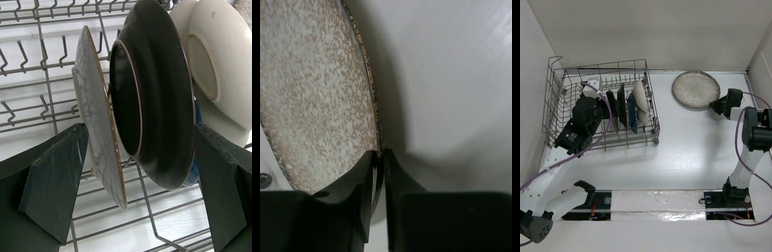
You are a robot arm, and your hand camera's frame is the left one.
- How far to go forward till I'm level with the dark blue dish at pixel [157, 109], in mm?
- 54 mm
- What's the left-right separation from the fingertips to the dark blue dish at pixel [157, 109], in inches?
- right by 0.5 in
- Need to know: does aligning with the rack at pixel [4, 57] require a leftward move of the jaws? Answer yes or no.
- yes
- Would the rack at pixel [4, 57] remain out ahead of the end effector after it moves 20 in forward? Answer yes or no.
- no
